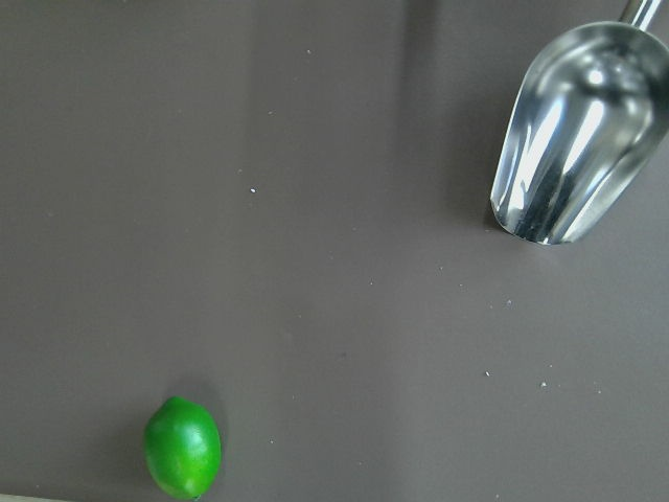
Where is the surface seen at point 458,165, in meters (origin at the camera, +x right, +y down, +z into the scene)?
(0.092, -0.063, 0.363)

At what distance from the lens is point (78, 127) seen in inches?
16.19

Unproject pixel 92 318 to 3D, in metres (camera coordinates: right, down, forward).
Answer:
(-0.202, 0.057, 0.402)

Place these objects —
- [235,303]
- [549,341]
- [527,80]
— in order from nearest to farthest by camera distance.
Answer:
1. [527,80]
2. [549,341]
3. [235,303]

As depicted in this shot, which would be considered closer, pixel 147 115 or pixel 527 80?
pixel 527 80

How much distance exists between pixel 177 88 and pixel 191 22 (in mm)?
56

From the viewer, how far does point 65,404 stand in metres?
0.402

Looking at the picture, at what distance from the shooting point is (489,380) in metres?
0.354

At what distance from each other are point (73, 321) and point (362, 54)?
322 mm

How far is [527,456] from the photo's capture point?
348 millimetres

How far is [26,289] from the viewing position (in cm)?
41.2

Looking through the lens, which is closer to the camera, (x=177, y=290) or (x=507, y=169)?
(x=507, y=169)

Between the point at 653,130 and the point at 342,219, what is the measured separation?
0.217 metres

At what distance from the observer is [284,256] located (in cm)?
38.0

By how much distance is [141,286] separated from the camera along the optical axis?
15.62 inches

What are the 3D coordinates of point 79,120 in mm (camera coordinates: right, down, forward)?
(-218, -110, 411)

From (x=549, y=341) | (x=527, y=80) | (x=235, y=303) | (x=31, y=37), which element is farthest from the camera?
(x=31, y=37)

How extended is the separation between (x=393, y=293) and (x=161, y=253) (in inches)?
7.52

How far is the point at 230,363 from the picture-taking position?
15.07 inches

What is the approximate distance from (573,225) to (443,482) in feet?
0.680

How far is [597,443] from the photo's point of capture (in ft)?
1.119

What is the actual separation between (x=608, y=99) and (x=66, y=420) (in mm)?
482

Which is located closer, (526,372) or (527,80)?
(527,80)
